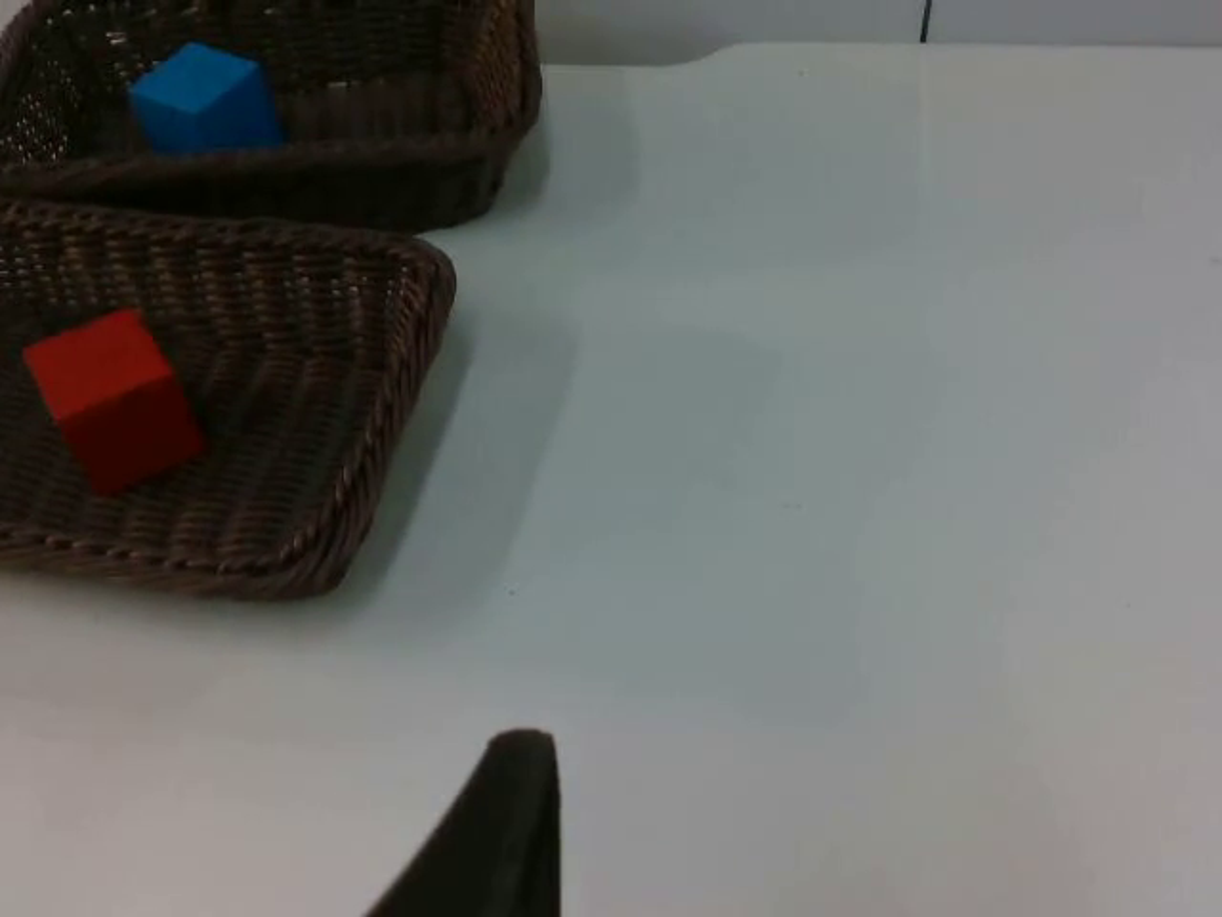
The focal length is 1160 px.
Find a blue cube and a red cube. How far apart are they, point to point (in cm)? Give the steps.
Blue cube: at (201, 104), depth ~ 59.2 cm
Red cube: at (111, 392), depth ~ 47.2 cm
Difference in the image plane ~ 15.6 cm
Depth difference = 59.2 - 47.2 = 12.0 cm
Total distance = sqrt(difference in the image plane**2 + depth difference**2) = sqrt(15.6**2 + 12.0**2) = 19.7 cm
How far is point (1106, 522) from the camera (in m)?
0.48
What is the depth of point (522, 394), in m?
0.55
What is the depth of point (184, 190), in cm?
56.8
